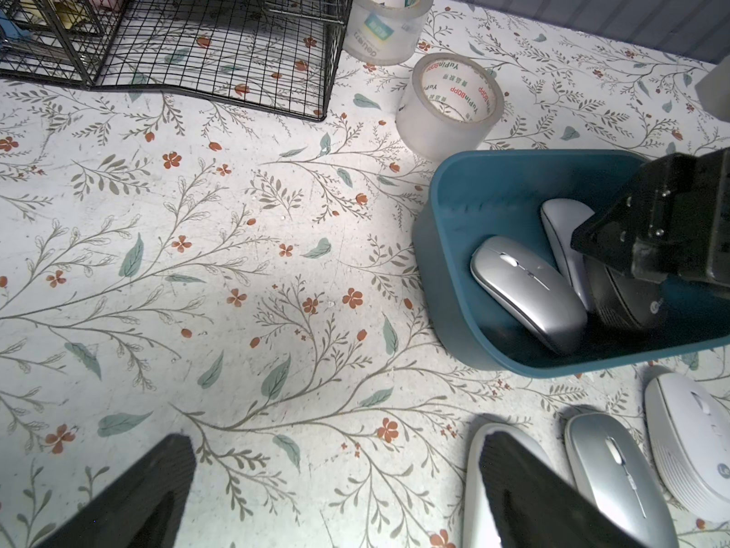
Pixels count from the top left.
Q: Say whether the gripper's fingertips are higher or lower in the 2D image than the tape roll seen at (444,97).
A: lower
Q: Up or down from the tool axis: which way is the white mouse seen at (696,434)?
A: down
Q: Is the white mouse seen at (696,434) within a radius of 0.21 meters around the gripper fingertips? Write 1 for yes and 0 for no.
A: 0
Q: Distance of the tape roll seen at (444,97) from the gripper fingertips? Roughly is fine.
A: 0.37 meters
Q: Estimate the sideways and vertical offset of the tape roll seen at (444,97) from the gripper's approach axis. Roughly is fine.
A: right by 0.13 meters / up by 0.10 meters
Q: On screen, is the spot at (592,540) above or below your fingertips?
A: below
